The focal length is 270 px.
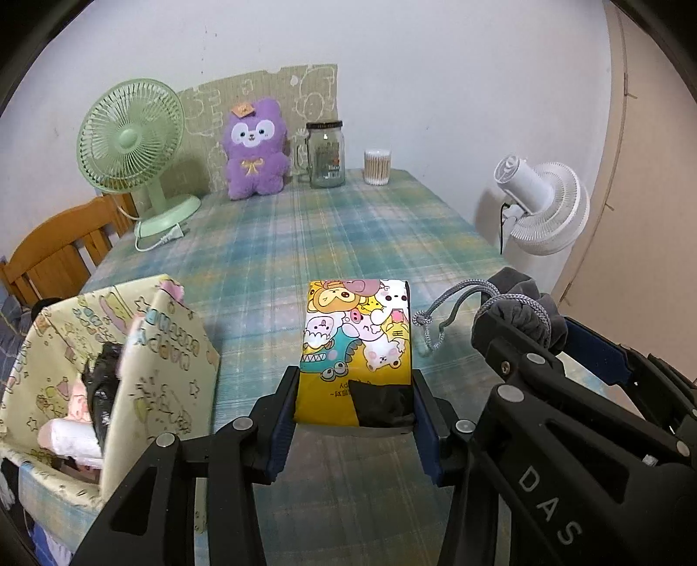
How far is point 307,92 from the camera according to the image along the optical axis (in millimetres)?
451

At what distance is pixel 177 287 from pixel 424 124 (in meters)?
0.66

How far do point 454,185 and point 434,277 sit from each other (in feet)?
1.76

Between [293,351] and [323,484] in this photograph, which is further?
[293,351]

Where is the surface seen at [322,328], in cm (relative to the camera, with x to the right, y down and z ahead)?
(-1.3, 1.0, 11.6)

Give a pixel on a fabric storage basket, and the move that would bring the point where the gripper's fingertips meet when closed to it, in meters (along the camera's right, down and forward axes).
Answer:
(174,348), offset (-0.110, -0.007, 0.010)

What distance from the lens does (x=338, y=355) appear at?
0.11m

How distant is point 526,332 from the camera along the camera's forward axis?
0.340 ft

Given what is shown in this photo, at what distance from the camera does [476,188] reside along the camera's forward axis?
0.69 meters

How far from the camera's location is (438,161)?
62.1cm

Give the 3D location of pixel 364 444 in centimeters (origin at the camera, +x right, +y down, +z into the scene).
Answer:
(0.9, 9.6, 16.8)

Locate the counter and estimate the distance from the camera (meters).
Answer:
[349, 235], 0.364 meters

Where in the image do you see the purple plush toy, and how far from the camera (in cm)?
(255, 150), 44.1 cm

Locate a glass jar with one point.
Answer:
(327,155)

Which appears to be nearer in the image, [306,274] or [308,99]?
[306,274]

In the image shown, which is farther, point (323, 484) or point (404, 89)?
point (404, 89)

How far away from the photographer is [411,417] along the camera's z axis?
0.09 m

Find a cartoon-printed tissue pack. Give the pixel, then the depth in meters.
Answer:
[357,344], 0.111 meters

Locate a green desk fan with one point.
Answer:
(131, 144)

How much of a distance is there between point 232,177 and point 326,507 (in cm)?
55.8

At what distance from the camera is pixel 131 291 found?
0.15m

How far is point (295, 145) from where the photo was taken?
1.751 feet

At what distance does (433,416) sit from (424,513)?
0.364 ft
